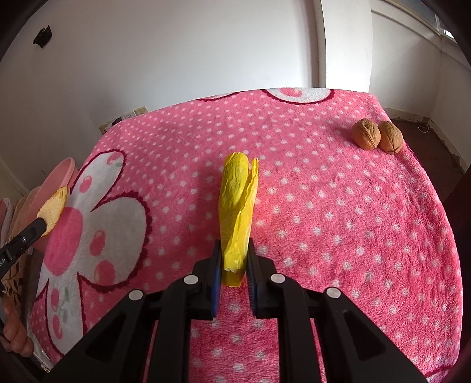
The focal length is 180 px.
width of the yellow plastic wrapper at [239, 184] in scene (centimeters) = 2.2
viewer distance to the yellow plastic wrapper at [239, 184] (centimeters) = 12.0
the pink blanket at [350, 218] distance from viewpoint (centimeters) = 12.0
